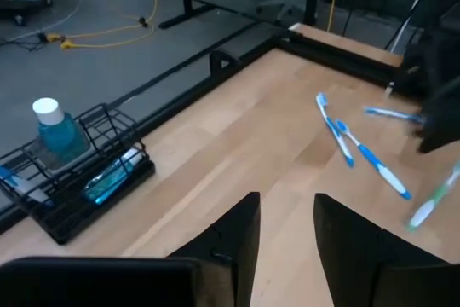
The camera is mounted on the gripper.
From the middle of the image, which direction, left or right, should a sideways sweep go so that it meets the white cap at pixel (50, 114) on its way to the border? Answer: Left
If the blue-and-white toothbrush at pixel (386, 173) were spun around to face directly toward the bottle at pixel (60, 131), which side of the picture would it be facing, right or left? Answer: Left
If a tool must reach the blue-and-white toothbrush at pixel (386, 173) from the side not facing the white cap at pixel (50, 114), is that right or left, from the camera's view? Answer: Right
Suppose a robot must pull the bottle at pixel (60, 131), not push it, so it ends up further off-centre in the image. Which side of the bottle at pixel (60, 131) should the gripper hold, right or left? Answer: Left
